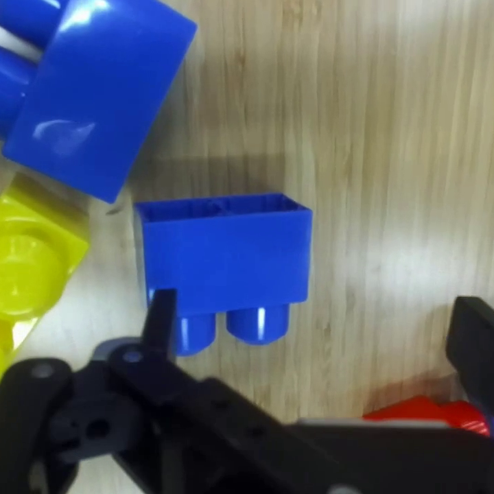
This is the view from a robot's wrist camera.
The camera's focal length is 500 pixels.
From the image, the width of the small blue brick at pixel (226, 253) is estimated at 61 mm.
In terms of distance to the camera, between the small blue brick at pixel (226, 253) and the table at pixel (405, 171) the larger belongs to the table.
